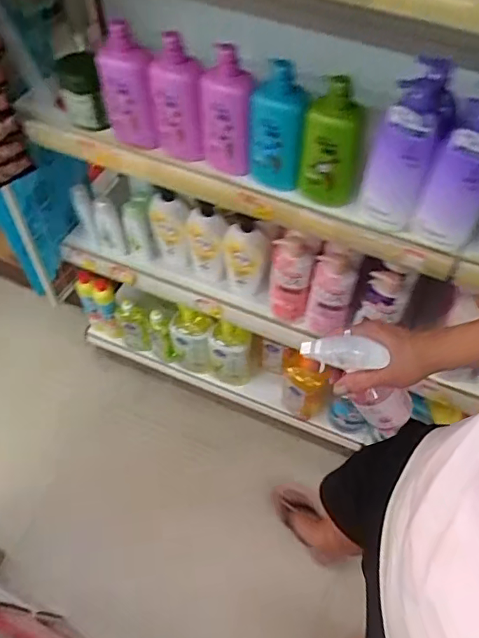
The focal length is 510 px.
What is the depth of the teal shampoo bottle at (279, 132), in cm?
79.7
